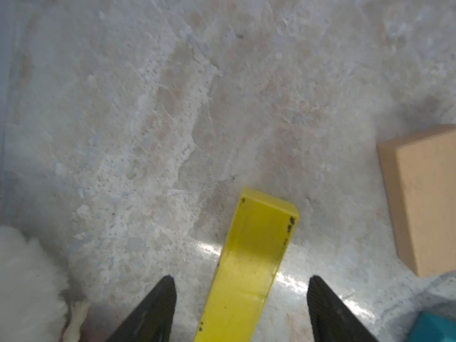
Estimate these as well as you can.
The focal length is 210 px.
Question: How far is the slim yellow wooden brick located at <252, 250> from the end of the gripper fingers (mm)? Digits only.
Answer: 14

